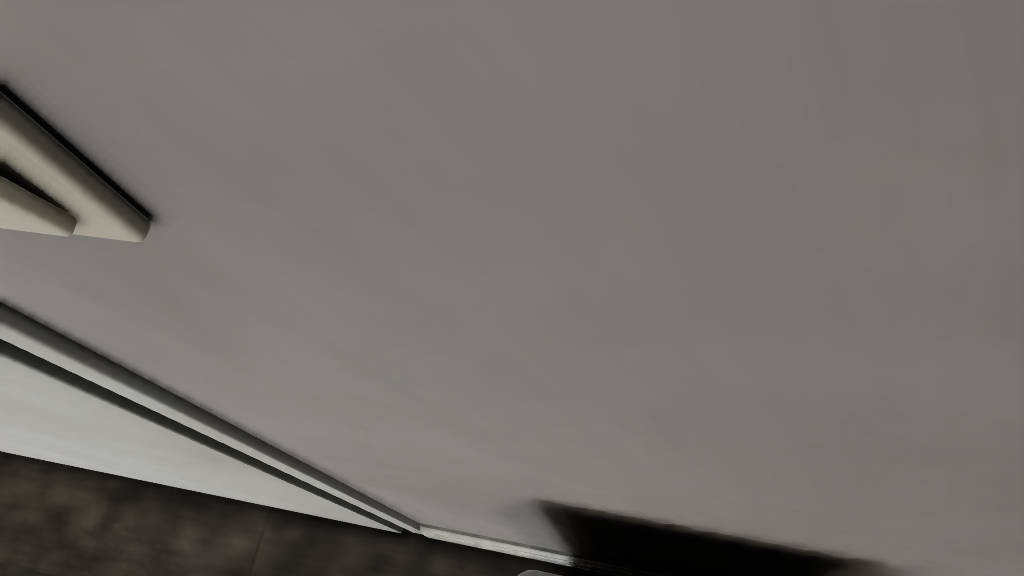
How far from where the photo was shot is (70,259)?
0.30m

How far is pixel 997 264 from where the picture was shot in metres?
0.17

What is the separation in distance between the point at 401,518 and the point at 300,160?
0.98 metres

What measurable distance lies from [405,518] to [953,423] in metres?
0.95

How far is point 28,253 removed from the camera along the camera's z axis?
11.94 inches

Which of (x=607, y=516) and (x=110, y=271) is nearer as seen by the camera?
(x=110, y=271)

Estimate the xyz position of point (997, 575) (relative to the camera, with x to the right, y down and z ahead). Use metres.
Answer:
(0.363, 0.215, 0.543)

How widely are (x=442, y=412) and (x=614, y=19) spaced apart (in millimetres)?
323

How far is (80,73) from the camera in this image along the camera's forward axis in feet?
0.56

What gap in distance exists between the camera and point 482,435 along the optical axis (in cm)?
45.4

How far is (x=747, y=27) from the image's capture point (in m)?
0.12

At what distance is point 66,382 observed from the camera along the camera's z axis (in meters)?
0.49

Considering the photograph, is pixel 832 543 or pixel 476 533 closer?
pixel 832 543

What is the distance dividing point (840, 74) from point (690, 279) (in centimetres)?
8.8

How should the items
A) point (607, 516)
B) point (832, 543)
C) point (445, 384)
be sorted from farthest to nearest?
point (607, 516) > point (832, 543) > point (445, 384)

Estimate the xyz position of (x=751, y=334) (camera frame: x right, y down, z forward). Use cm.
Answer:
(7.6, 1.5, 23.0)

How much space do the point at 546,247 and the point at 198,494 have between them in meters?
1.33

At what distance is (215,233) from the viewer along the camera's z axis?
243 mm

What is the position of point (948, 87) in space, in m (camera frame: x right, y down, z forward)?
(0.073, -0.034, 0.122)

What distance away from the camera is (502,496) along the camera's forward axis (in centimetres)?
69.2

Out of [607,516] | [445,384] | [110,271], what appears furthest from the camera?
[607,516]

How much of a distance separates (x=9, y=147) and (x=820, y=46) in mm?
197
